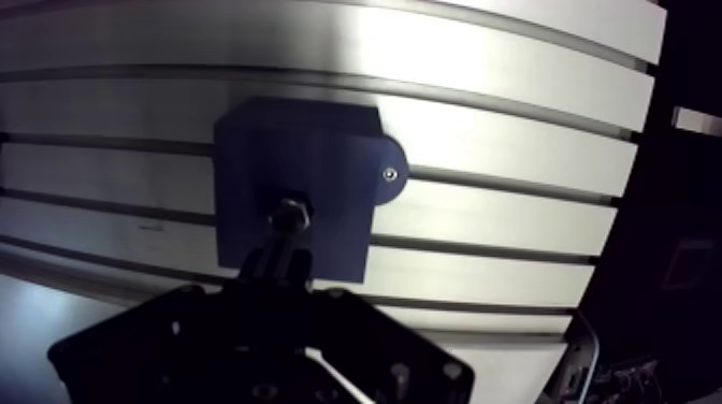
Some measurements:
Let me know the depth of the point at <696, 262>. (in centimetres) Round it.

133 cm

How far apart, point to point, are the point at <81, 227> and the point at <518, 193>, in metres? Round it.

0.32 m

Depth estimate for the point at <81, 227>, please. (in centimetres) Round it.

27 cm

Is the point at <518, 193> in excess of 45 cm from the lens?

no

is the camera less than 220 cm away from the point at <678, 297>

yes

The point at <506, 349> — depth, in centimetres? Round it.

30 cm

